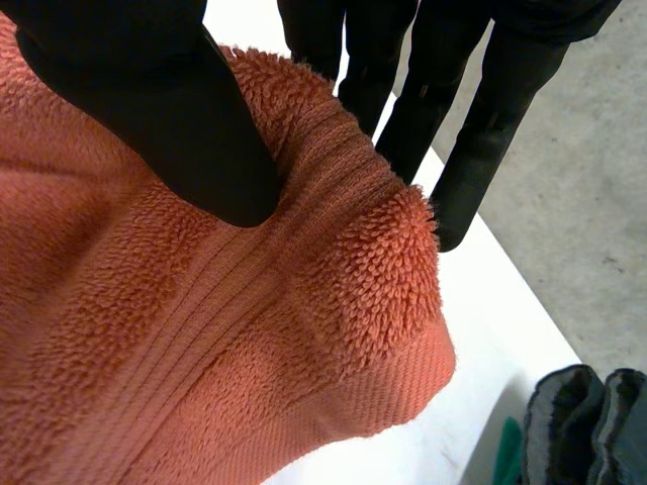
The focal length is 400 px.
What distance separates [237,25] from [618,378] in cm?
47.8

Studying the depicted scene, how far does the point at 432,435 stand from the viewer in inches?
11.19

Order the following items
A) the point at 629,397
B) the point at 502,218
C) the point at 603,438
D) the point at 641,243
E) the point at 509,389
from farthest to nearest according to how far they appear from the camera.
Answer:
the point at 502,218, the point at 641,243, the point at 509,389, the point at 629,397, the point at 603,438

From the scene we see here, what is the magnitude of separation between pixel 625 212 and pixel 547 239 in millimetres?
97

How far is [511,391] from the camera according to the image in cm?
39.0

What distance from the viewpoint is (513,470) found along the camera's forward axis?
304 millimetres

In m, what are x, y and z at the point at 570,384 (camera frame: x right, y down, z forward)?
(0.205, 0.119, 0.322)

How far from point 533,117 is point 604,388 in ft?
1.251

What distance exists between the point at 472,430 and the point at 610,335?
362mm

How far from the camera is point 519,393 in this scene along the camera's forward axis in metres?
0.398

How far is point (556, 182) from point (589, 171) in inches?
1.59

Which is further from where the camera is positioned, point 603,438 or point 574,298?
point 574,298

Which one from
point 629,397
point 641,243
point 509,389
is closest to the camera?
point 629,397

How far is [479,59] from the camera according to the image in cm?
56.9

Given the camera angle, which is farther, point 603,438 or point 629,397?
point 629,397

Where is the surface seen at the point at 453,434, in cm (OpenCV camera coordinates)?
(10.1, 14.9, 30.0)

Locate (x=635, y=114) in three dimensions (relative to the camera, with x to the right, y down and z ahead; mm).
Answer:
(385, -152, 481)

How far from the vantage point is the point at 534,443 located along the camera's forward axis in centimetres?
26.6

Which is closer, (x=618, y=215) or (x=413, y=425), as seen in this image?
(x=413, y=425)

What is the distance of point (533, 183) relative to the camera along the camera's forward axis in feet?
1.848

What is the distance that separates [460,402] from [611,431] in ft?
0.336

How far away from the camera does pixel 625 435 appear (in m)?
0.247

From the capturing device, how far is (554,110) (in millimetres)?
530
